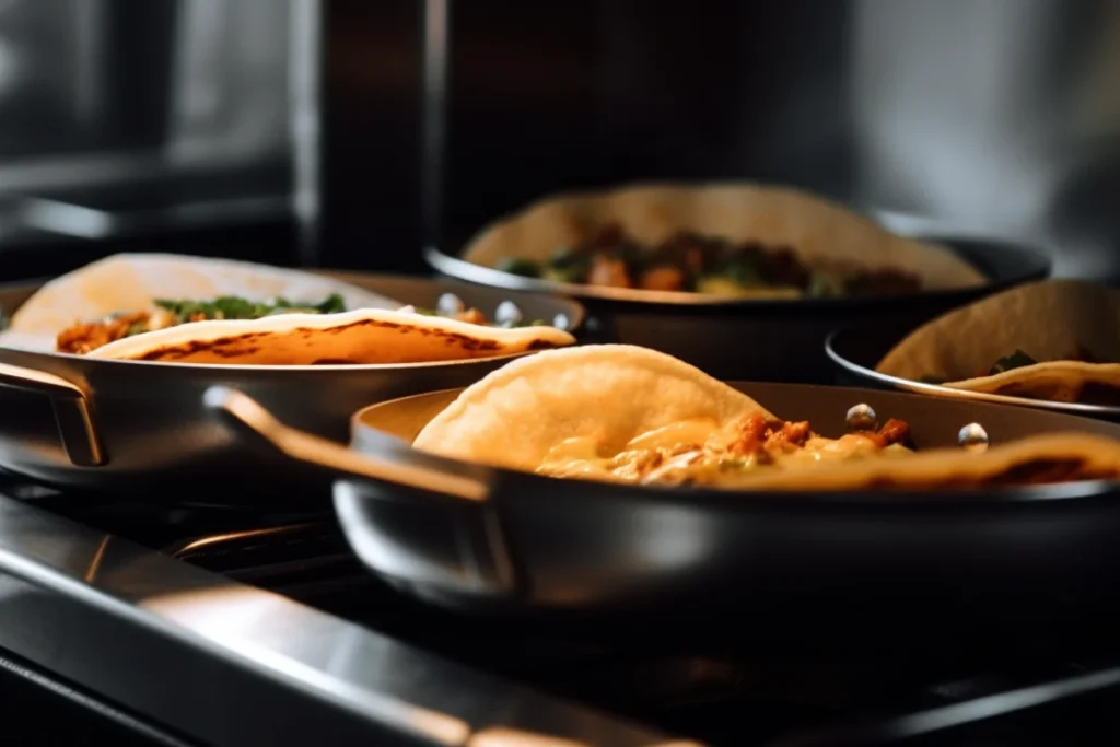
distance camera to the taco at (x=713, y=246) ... 4.0 feet
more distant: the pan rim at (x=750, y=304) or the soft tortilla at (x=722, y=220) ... the soft tortilla
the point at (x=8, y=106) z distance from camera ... 4.4 feet
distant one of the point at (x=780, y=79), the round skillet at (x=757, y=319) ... the point at (x=780, y=79)
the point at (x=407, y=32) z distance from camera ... 4.5 feet
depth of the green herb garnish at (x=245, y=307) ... 3.2 feet
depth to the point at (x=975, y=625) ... 2.4 feet
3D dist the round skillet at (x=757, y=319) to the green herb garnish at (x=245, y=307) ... 0.6 feet
